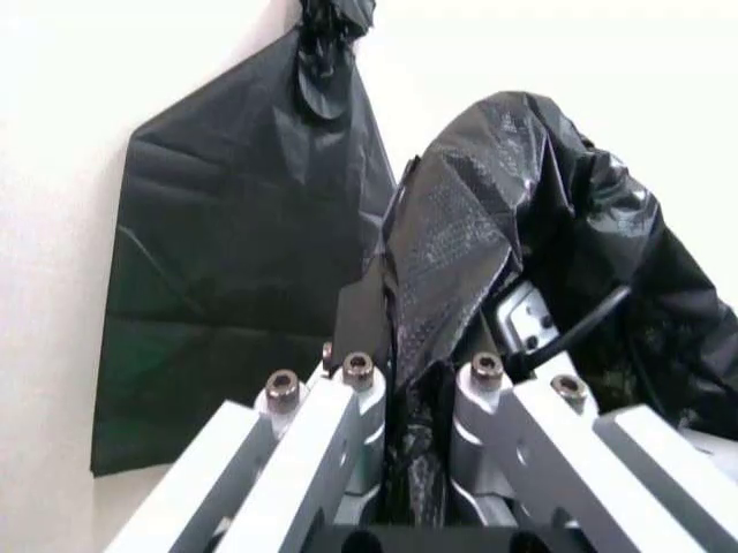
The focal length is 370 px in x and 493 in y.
Of the surface at (173, 97) and the surface at (331, 120), the one nearer the lens is the surface at (173, 97).
From the lens, the surface at (130, 212) is about 12.9 inches away.
Ranking the surface at (381, 66) and the surface at (279, 99) by depth, the farther comes out as the surface at (381, 66).
